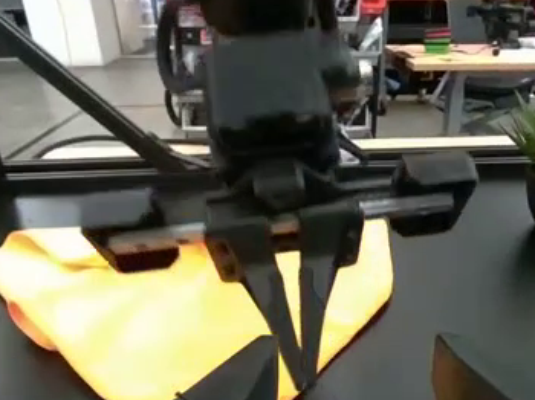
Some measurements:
Horizontal alignment with the orange towel located at [136, 322] requires moving which way, left or right?
A) left
B) right
A
What is the forward (approach-axis) distance from the jaw tips to the orange towel located at [136, 322]?
A) 170.4 centimeters
B) 20.1 centimeters
C) 83.6 centimeters
D) 41.0 centimeters
B
